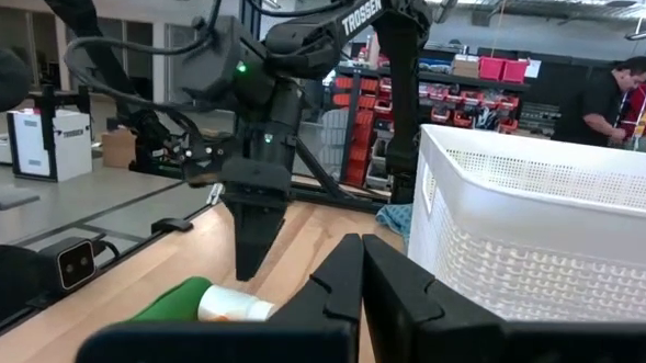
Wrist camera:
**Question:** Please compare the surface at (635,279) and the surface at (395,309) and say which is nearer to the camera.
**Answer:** surface at (395,309)

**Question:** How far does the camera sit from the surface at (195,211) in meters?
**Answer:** 0.633

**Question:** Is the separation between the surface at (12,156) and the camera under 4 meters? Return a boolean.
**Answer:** True

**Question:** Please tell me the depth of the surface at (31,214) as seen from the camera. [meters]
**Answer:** 2.392

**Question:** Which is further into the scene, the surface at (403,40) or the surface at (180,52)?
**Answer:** surface at (403,40)

